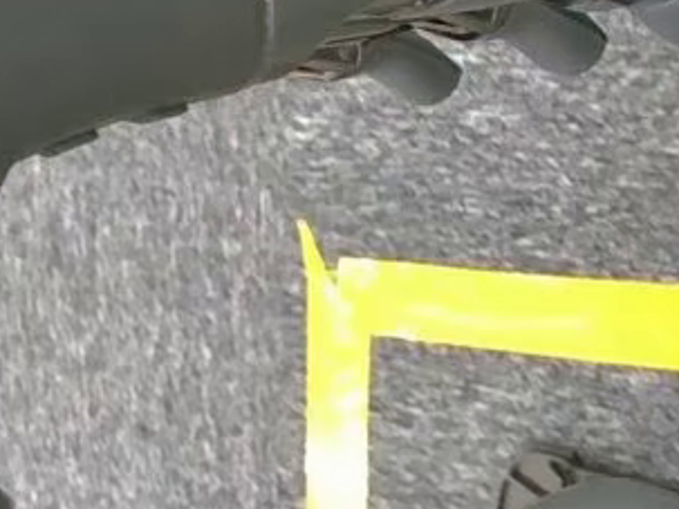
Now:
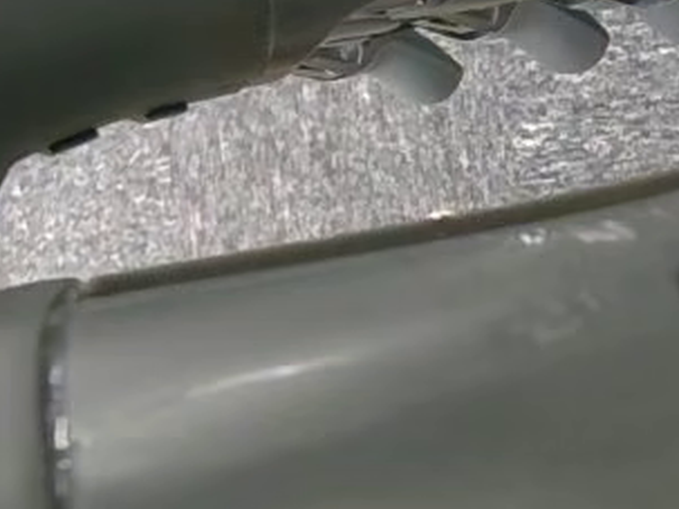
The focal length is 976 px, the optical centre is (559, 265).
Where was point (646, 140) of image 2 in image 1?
[413, 149]
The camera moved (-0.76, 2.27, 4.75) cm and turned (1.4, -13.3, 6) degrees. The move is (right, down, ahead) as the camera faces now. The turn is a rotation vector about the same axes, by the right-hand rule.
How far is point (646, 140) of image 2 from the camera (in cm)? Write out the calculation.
In image 1: (413, 149)
Lens distortion: small
Without the rotation = (413, 149) rotated by (-1.4, 13.3, -6) degrees = (631, 178)
Shift in y = 178 - 140 = 38 px
Pixels from centre = 178 - 265 = -87 px
Depth = (focal length * move down - pixels from centre * move ahead) / shift = (976 * 2.27 - (-87) * 4.75) / 38 = (2215.52 - (-413.25)) / 38 = 2628.77 / 38 = 69.2 cm
